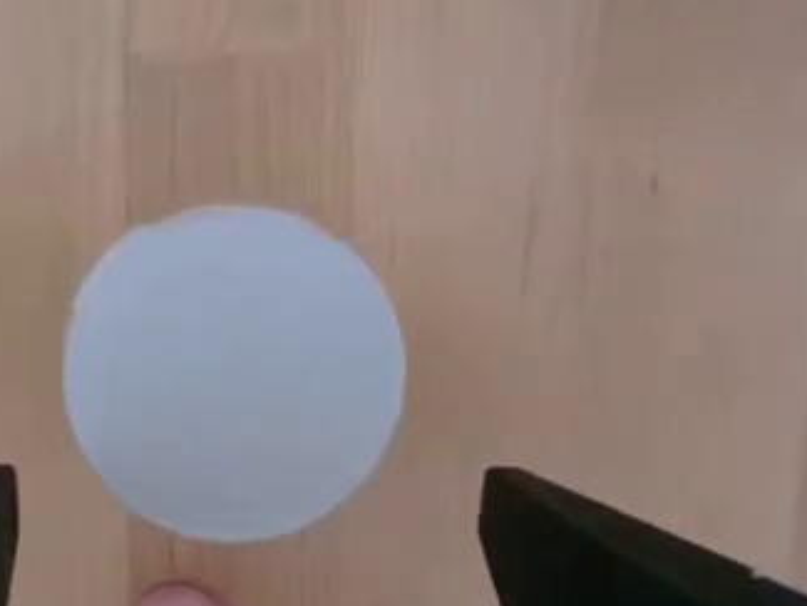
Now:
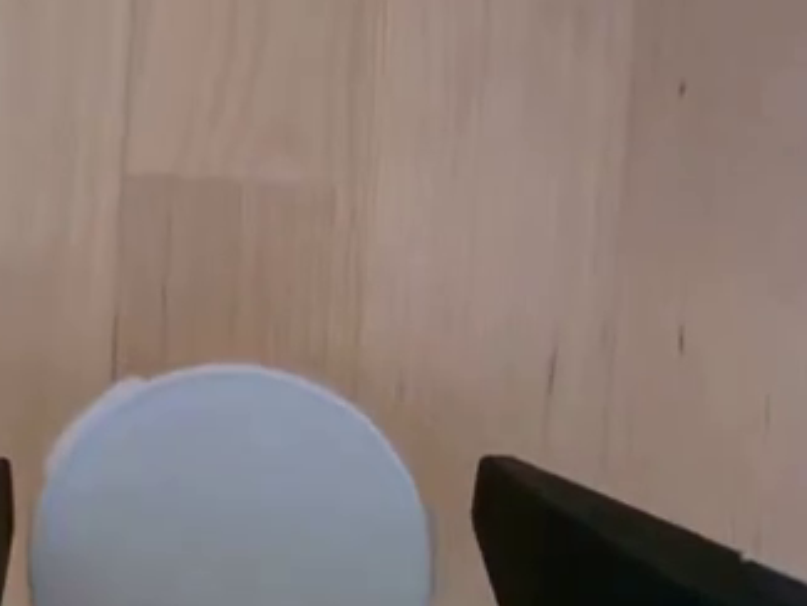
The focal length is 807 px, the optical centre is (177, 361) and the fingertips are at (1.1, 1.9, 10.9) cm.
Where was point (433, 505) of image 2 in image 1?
[410, 339]
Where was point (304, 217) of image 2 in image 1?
[296, 83]
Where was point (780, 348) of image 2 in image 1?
[747, 187]
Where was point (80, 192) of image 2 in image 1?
[87, 72]
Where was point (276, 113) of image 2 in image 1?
out of view
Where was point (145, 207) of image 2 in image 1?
[149, 84]
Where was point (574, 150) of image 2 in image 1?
[552, 3]
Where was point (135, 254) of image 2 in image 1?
[142, 129]
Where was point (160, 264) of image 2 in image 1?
[166, 140]
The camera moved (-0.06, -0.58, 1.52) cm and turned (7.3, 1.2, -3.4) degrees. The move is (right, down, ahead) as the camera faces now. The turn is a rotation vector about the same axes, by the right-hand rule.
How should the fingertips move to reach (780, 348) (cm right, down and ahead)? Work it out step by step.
Match in image 1: (747, 187)
Lens distortion: small
Corrected for the turn = (747, 187) rotated by (-7.3, -1.2, 3.4) degrees = (719, 326)
Shift in x = 719 − 780 = -61 px
Pixels from centre = 719 − 177 = 542 px
Depth = (focal length × move right − pixels from centre × move ahead) / shift = (807 × (-0.06) − 542 × 1.52) / (-61) = (-48.42 − 823.84) / (-61) = -872.26 / (-61) = 14.3 cm
Right of the camera = (x − centre x) × depth / focal length = (780 − 177) × 14.3 / 807 = 10.7 cm
Down from the camera = (y − centre y) × depth / focal length = (348 − 361) × 14.3 / 807 = -0.2 cm
From the fingertips = (right, down, depth) − fingertips = (10.7, -0.2, 14.3) − (1.1, 1.9, 10.9) = (9.6, -2.1, 3.4) cm
Is that point where the fingertips would close? no
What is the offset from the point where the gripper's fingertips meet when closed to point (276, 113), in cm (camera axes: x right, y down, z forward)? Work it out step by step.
Match in image 1: out of view, so can't triangulate
Depth ≈ 15.0 cm
Right of the camera = (x − centre x) × depth / focal length = (276 − 177) × 15.0 / 807 = 1.8 cm
Down from the camera = (y − centre y) × depth / focal length = (113 − 361) × 15.0 / 807 = -4.6 cm
From the fingertips = (right, down, depth) − fingertips = (1.8, -4.6, 15.0) − (1.1, 1.9, 10.9) = (0.7, -6.5, 4.1) cm
Is that point where the fingertips would close? no
